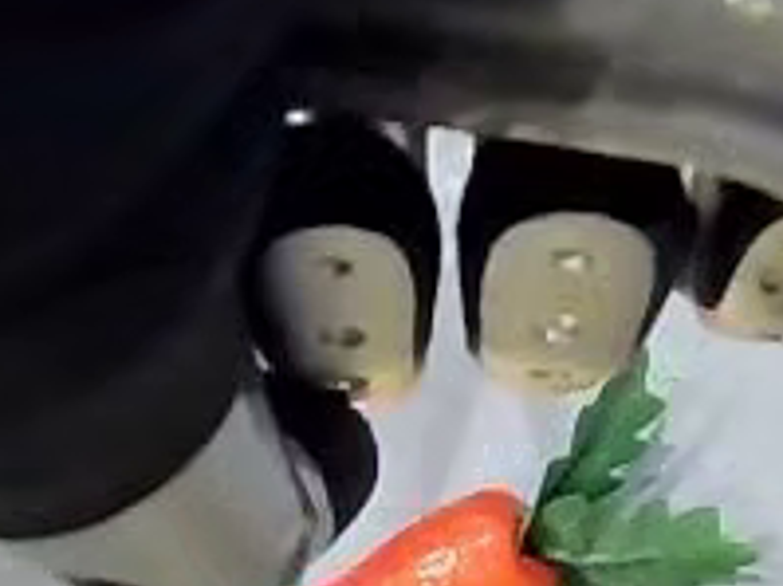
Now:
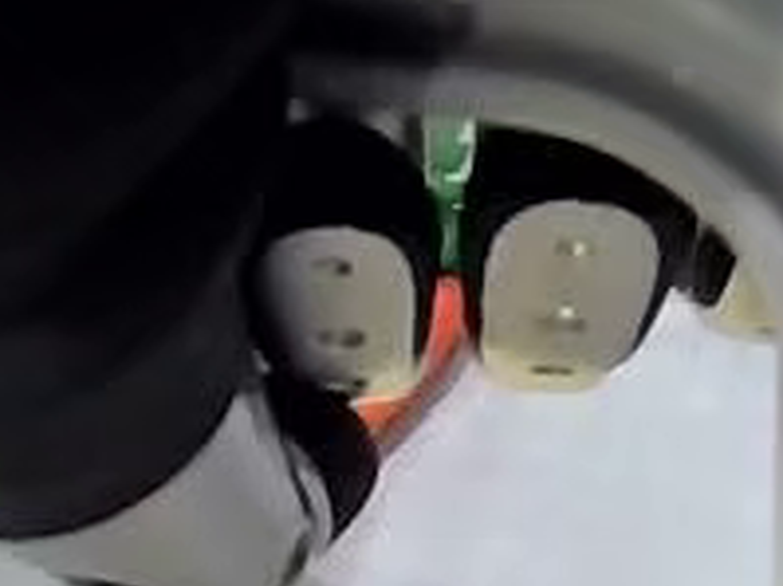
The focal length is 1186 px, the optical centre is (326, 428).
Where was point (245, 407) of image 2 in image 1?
on the gripper
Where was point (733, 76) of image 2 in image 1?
moved
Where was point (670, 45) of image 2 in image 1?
moved
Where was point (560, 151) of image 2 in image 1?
on the gripper
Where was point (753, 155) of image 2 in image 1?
on the gripper
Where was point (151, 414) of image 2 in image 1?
on the gripper
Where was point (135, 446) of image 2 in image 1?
on the gripper
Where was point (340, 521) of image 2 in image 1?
on the gripper
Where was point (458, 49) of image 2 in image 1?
on the gripper
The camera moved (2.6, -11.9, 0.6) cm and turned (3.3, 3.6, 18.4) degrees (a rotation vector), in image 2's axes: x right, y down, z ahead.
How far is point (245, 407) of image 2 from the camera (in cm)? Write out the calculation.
Same point in image 1: it moves with the camera, so can't triangulate
Depth ≈ 9.2 cm
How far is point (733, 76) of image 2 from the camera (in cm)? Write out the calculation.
Same point in image 1: it moved, so can't triangulate
Depth ≈ 6.2 cm
